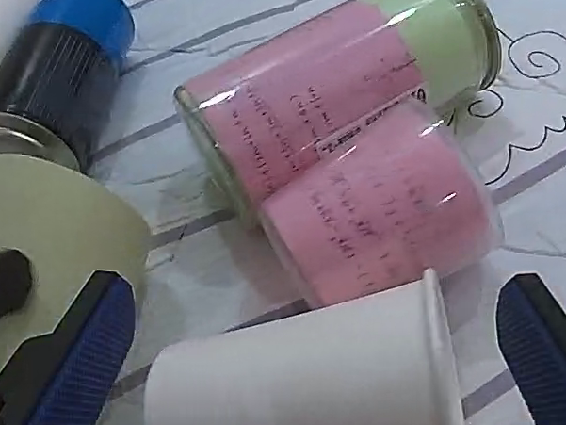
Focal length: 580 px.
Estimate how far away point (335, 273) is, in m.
0.179
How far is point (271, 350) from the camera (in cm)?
15.0
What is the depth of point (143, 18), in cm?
37.0
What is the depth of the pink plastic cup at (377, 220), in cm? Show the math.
True span ≈ 6.6 cm
Edge pixels: (294, 275), (467, 162)
Apparent span = √((467 − 294)² + (275 − 162)²) = 207 px
Distance = focal length × true span ÷ apparent span = 580 × 6.6 ÷ 207 = 18.5 cm
